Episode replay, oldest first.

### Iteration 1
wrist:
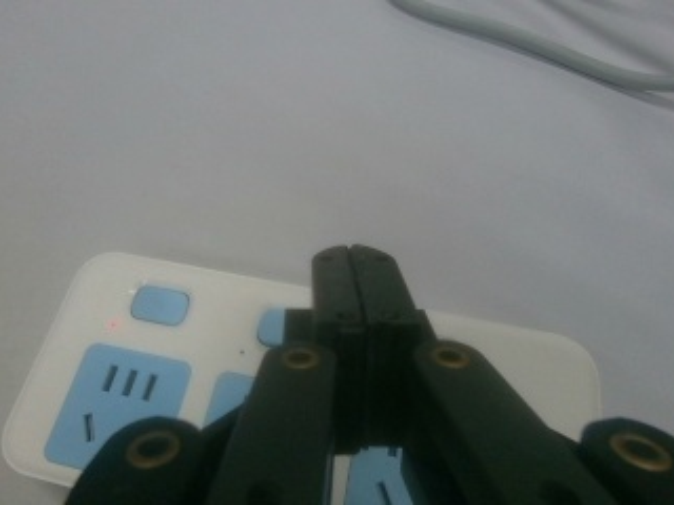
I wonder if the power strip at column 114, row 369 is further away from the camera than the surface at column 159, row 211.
No

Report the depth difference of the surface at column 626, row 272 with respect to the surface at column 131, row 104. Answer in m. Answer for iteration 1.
-0.028 m


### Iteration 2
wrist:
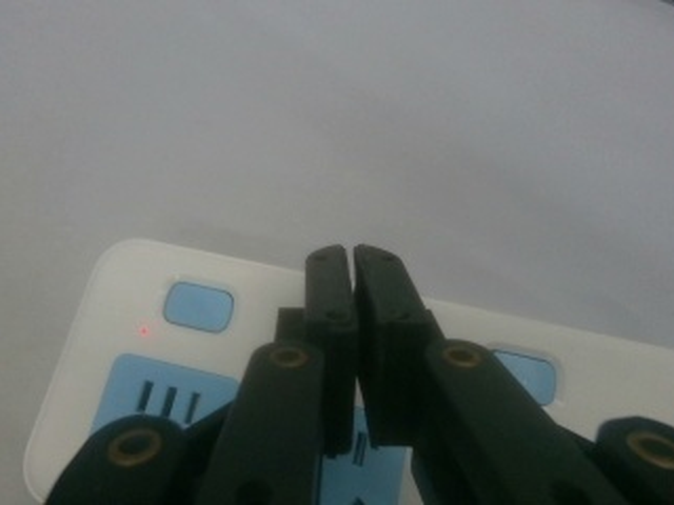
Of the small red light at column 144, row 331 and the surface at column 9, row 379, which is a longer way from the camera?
The surface at column 9, row 379

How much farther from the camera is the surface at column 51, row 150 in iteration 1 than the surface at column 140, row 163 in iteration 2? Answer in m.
0.037 m

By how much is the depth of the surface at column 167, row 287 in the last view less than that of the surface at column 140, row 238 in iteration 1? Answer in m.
0.062 m


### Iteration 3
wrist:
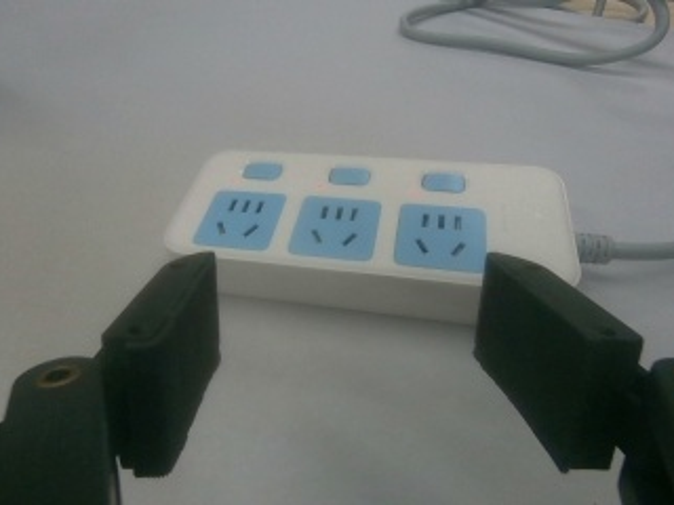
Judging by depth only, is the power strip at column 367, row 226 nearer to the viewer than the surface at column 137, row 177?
Yes

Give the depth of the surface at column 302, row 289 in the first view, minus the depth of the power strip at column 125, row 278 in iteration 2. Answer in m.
0.024 m

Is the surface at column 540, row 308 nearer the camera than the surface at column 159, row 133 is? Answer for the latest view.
Yes

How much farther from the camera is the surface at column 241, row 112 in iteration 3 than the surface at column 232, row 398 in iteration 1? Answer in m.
0.172 m

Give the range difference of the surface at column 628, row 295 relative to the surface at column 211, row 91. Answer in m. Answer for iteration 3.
-0.123 m

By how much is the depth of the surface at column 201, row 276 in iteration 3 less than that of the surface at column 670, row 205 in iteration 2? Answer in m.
0.079 m

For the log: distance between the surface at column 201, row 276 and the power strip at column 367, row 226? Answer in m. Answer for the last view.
0.110 m

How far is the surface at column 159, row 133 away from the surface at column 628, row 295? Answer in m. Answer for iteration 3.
0.272 m

